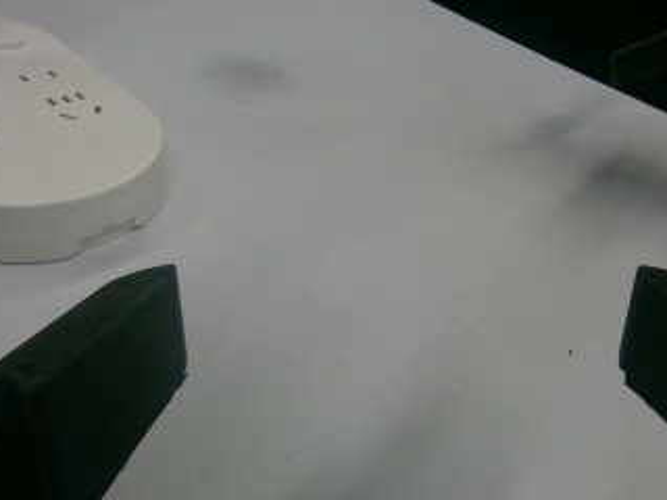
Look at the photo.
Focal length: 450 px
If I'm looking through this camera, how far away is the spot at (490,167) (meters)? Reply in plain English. The camera is 0.318 metres from the spot at (490,167).
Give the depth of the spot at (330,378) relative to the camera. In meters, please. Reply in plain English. Depth: 0.177 metres.
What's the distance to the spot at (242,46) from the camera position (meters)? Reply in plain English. The camera is 0.375 metres from the spot at (242,46).
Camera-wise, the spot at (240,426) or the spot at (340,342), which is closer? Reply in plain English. It looks like the spot at (240,426) is nearer.
